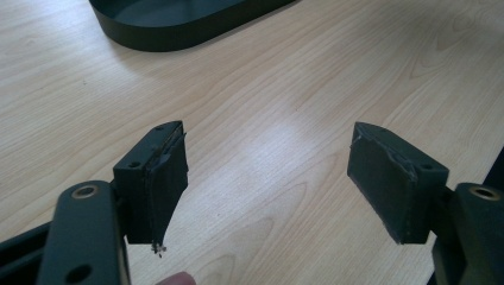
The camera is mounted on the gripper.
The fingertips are 3.8 inches off the table.
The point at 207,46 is 0.0 inches above the table.
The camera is 7.2 inches above the table.
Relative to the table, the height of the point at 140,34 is 0.8 inches.
